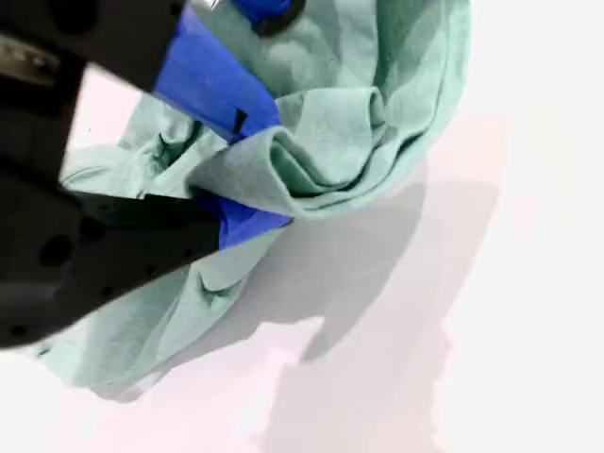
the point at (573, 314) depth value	0.092 m.
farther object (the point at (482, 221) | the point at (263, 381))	The point at (263, 381).
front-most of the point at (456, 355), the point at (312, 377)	The point at (456, 355).
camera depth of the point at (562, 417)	0.087 m.
